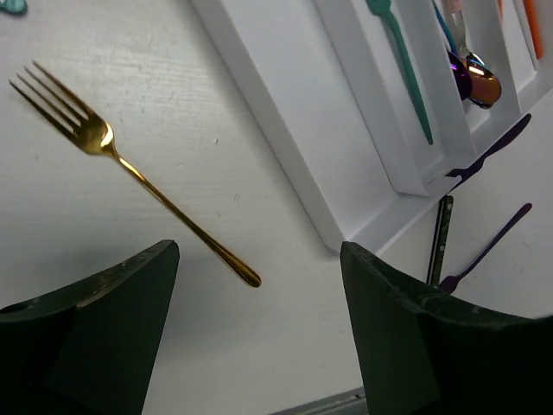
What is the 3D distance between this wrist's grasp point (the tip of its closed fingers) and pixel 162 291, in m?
0.043

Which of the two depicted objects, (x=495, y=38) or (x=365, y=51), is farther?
(x=495, y=38)

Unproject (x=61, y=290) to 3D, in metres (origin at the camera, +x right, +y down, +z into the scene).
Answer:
(-0.055, 0.021, 0.088)

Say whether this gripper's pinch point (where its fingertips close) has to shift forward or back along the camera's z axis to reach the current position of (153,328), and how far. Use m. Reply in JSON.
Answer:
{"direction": "back", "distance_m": 0.028}

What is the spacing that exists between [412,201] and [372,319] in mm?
243

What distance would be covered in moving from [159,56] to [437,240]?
1.065ft

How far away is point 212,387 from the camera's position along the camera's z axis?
0.935 feet

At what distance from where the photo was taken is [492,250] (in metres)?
0.421

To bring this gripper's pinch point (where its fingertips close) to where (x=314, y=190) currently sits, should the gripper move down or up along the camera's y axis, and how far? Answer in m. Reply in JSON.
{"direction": "up", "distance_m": 0.032}

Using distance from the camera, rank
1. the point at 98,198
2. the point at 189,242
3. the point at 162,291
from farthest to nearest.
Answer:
the point at 189,242
the point at 98,198
the point at 162,291

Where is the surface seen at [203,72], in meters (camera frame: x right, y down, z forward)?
(-0.048, -0.099, 0.241)

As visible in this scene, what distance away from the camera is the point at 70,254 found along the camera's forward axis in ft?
0.732

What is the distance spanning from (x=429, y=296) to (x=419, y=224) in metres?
0.299

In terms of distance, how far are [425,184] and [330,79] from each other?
5.60 inches

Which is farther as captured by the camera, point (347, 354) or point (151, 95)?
point (347, 354)

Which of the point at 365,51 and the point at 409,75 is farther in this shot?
the point at 409,75

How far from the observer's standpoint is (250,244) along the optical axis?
27.8 centimetres

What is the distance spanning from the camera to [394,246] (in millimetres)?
349

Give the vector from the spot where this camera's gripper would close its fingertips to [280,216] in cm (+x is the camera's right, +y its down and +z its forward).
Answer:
(1.4, -1.2, 13.7)

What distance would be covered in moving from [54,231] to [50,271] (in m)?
0.027

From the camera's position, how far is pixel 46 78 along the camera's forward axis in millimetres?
202

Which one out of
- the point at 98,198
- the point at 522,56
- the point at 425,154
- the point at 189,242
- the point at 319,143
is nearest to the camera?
the point at 98,198

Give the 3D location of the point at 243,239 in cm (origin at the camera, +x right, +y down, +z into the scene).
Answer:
(-2.2, 2.3, 27.5)

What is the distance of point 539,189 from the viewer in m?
0.446

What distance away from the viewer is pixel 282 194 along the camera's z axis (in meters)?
0.283

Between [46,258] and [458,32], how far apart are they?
15.75 inches

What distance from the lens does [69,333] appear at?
0.236 ft
